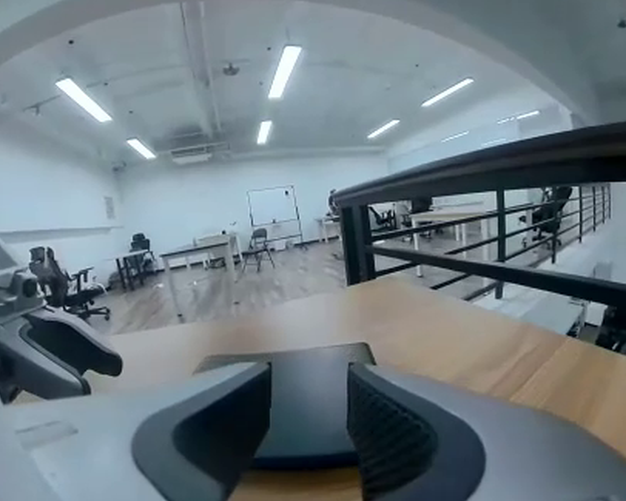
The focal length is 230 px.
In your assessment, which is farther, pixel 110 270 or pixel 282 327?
pixel 110 270

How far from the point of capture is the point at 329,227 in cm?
622.1

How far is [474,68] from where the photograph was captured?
320.8cm

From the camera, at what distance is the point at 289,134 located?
19.002ft

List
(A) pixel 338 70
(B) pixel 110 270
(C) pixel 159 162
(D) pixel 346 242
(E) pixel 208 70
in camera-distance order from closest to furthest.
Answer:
1. (D) pixel 346 242
2. (E) pixel 208 70
3. (A) pixel 338 70
4. (B) pixel 110 270
5. (C) pixel 159 162

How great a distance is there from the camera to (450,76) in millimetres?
3594

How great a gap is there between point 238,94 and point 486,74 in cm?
487.6

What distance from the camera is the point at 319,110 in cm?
482.9

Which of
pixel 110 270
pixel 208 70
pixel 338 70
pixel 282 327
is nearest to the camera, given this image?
pixel 282 327

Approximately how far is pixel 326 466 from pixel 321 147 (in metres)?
6.60

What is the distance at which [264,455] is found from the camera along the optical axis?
15.0cm

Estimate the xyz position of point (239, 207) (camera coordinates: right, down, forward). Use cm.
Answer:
(-186.9, -110.6, 573.4)

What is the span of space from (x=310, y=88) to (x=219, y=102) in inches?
71.50

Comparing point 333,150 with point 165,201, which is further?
point 333,150

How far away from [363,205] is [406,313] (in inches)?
22.36

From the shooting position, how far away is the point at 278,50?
2909 mm

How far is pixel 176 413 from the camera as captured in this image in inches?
1.96

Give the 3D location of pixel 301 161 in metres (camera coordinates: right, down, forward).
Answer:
(-0.303, -2.377, 5.943)

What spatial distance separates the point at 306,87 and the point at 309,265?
3.44 meters

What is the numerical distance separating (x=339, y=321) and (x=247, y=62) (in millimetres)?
4260

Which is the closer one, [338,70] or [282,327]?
[282,327]

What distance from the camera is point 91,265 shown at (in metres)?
3.76

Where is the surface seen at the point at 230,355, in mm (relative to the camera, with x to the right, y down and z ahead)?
(-116, 149, 303)
